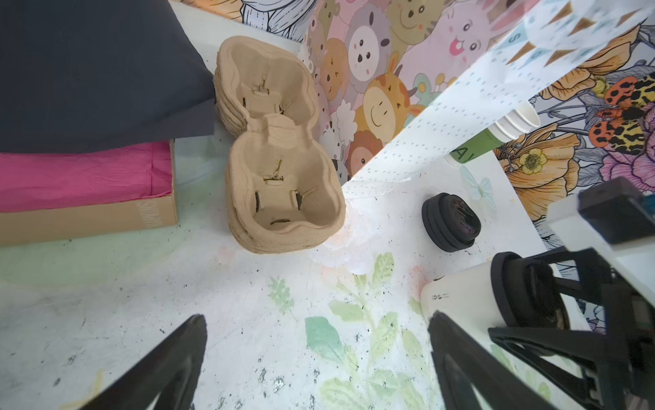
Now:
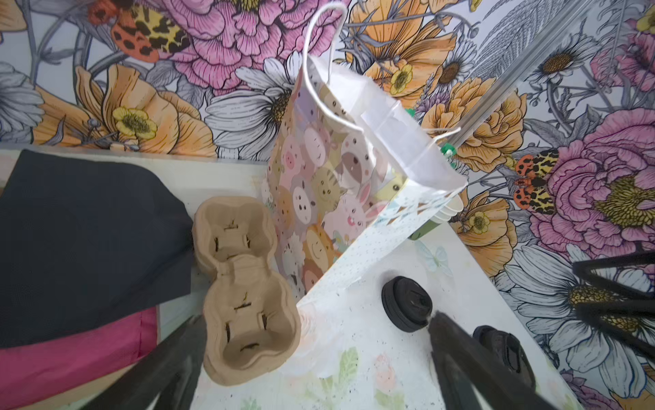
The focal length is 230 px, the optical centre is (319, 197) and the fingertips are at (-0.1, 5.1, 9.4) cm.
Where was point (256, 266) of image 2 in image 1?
[295, 131]
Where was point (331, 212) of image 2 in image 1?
[418, 43]
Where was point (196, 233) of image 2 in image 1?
[220, 73]
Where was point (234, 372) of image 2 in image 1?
[268, 233]
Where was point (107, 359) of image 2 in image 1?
[109, 194]
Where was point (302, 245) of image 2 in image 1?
[354, 114]
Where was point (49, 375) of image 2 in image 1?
[37, 194]
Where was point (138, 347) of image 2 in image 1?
[149, 191]
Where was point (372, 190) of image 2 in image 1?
out of view
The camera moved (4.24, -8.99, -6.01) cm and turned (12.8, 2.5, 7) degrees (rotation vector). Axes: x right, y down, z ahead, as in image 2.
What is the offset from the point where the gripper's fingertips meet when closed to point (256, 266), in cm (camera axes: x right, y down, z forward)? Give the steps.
Same point in image 1: (295, 131)
Lens distortion: small, but non-square pixels can throw off triangulation
Depth by eye ≈ 30.1 cm
Right of the camera ≈ -8.2 cm
Down from the camera ≈ 8.4 cm
Offset = (right, down, depth) - fingertips = (-8.2, 8.4, 30.1) - (-0.1, 5.1, 9.4) = (-8.1, 3.3, 20.7) cm
Between the fingers? no
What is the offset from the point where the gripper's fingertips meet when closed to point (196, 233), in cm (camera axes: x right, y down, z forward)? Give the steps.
Same point in image 1: (220, 73)
Lens distortion: small, but non-square pixels can throw off triangulation
Depth by eye ≈ 28.7 cm
Right of the camera ≈ -15.3 cm
Down from the camera ≈ 4.2 cm
Offset = (right, down, depth) - fingertips = (-15.3, 4.2, 28.7) - (-0.1, 5.1, 9.4) = (-15.2, -0.9, 19.3) cm
Between the fingers? no
